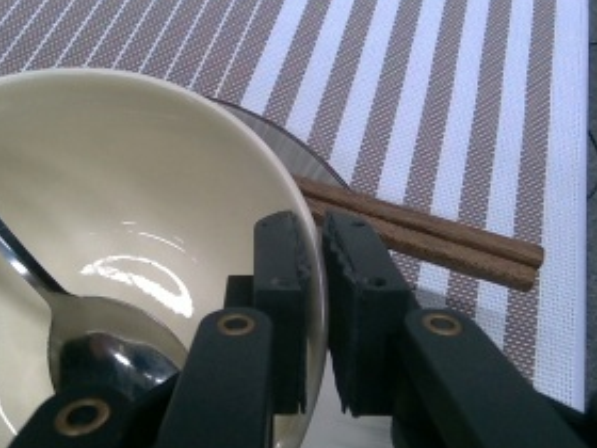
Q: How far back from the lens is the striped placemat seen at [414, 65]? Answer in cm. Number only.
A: 22.5
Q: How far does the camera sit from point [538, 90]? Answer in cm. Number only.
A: 22.4
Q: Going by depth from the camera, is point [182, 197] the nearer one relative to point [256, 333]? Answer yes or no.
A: No
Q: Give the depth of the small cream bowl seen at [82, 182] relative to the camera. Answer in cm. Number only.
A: 14.5
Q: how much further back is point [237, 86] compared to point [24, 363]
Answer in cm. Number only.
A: 7.7
